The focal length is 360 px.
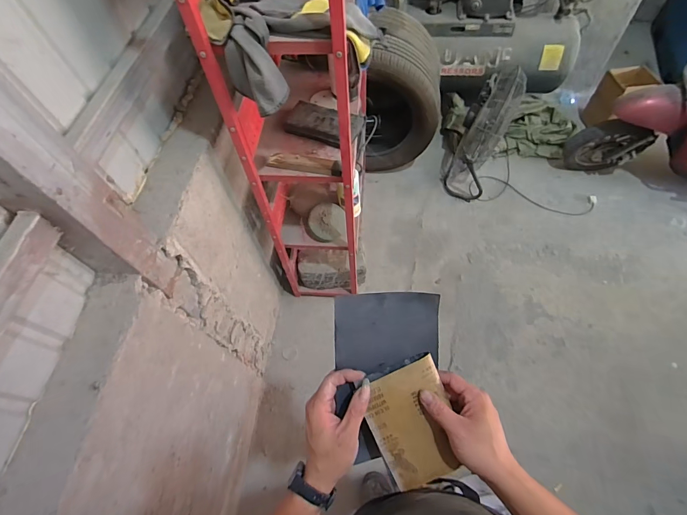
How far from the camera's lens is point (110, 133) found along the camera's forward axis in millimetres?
750

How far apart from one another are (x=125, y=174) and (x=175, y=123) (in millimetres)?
230

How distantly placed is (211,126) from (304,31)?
43.5 centimetres

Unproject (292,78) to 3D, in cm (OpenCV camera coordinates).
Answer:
(-18.2, -63.3, 127.0)

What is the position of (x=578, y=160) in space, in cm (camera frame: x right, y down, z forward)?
(124.7, -51.4, 191.0)

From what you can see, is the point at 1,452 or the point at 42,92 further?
the point at 42,92

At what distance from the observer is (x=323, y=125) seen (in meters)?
1.068

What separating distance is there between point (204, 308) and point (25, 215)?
0.484m

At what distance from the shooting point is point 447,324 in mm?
1559

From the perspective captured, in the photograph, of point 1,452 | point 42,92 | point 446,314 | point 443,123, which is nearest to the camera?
point 1,452

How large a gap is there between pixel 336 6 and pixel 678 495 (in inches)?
71.55

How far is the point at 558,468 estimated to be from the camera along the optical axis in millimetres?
1277

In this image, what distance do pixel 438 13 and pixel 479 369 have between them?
1779 millimetres

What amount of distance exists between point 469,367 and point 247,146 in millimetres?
1191

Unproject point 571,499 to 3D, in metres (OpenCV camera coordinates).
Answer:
(0.771, 0.820, 1.217)

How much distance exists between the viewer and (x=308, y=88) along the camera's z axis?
1233 mm

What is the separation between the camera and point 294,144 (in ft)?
3.529

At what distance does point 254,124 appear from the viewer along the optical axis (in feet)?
3.128

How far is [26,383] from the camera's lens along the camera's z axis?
0.602 meters

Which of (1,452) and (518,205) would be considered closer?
(1,452)

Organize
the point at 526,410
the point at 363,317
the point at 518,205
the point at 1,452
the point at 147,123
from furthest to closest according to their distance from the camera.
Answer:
1. the point at 518,205
2. the point at 526,410
3. the point at 147,123
4. the point at 1,452
5. the point at 363,317

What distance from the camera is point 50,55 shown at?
0.656m

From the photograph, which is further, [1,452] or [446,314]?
[446,314]
